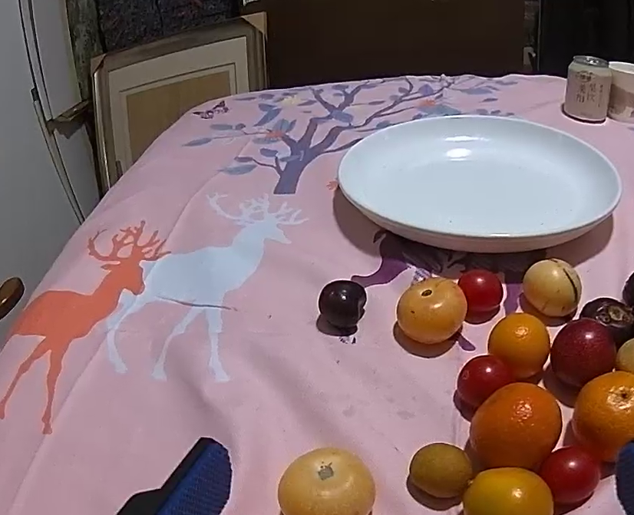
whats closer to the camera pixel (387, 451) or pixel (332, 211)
pixel (387, 451)

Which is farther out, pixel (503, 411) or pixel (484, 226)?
pixel (484, 226)

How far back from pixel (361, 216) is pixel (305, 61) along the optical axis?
102.3 centimetres

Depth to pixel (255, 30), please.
137.6 centimetres

